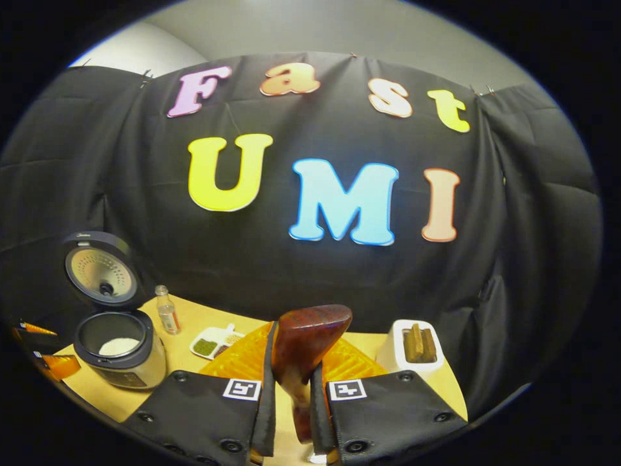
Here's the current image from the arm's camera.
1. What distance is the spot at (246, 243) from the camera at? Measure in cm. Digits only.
73.5
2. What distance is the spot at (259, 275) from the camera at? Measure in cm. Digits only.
74.8
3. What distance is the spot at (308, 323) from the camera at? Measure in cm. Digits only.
8.0
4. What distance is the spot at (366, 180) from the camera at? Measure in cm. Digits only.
69.8
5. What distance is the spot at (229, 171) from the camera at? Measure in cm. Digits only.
70.2
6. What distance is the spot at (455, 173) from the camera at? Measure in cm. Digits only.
69.5
